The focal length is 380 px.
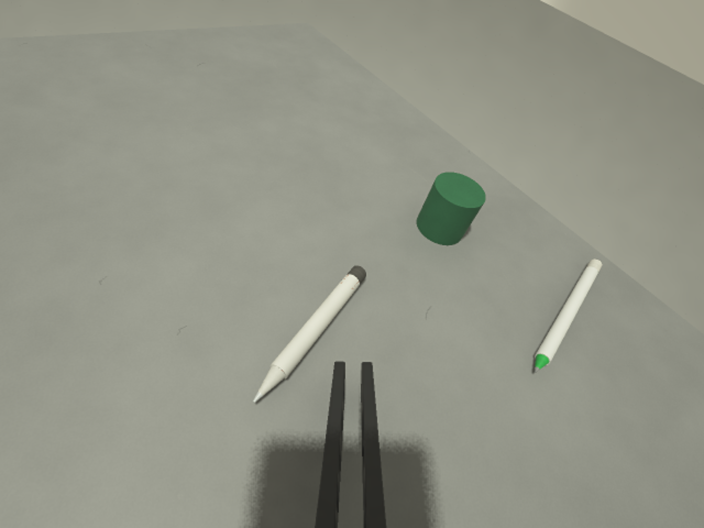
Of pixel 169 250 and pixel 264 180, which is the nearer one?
pixel 169 250

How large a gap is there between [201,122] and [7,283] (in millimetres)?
157

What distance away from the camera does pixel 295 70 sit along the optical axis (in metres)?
0.352

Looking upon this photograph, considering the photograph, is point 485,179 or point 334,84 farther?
point 334,84

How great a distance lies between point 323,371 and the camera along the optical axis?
17.6cm

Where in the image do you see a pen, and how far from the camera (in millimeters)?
[311, 330], 177 millimeters

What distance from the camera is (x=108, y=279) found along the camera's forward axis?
0.182 metres

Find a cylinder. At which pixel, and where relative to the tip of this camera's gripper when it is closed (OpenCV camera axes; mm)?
(450, 208), offset (57, -82, 56)

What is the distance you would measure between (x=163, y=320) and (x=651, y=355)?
0.877 ft

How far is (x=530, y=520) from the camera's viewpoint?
15.4cm

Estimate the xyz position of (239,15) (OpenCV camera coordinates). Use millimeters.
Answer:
(-631, -1388, 2146)

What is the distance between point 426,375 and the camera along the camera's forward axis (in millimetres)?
185

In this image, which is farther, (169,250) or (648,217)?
(648,217)

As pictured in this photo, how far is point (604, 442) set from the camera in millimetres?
183

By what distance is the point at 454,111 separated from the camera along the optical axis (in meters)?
1.966

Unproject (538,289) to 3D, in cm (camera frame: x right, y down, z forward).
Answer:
(11.6, 1.6, 23.9)

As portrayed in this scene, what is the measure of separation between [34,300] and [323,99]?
0.254 m

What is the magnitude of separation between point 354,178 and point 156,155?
0.129 meters

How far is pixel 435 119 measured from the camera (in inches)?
73.58
